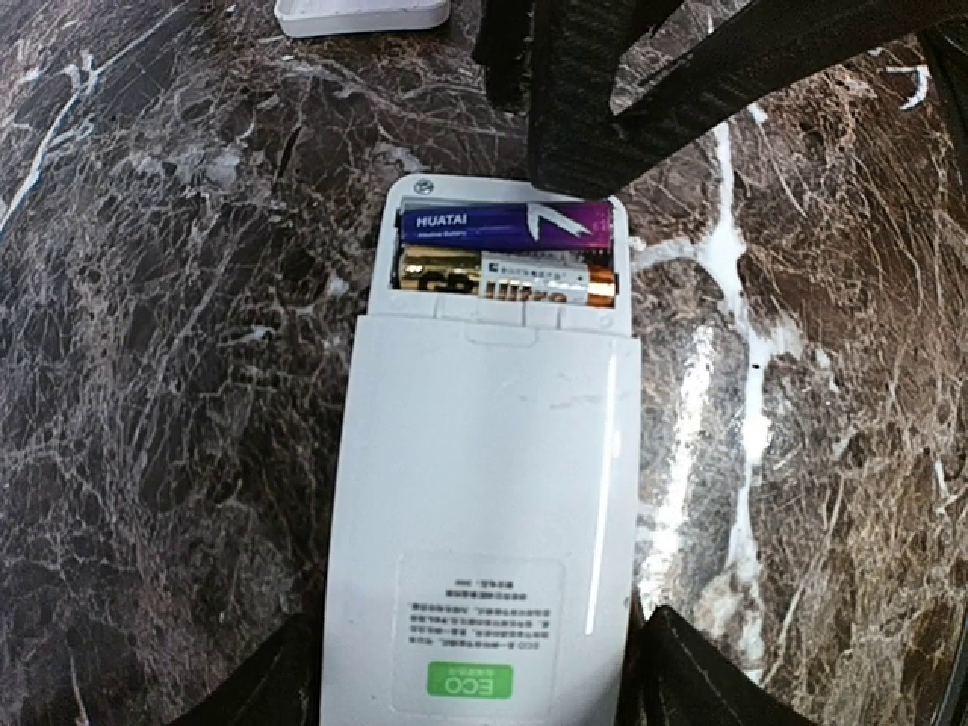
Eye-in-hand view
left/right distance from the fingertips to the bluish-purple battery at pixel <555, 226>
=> right 14 mm
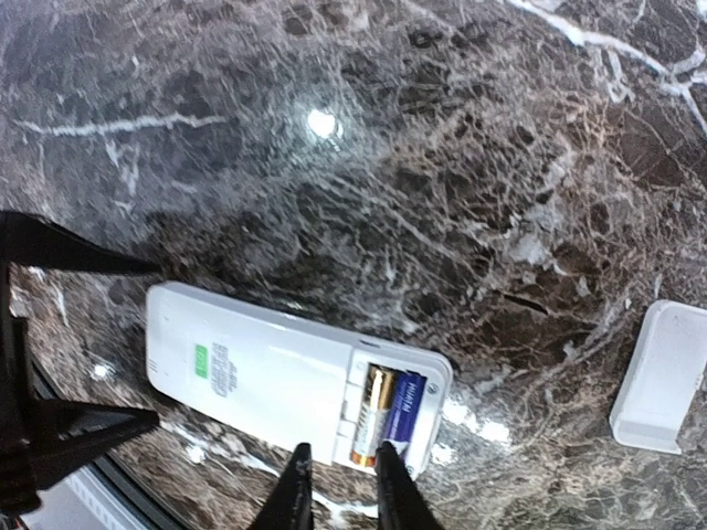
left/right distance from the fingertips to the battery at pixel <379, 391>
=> right 12 mm
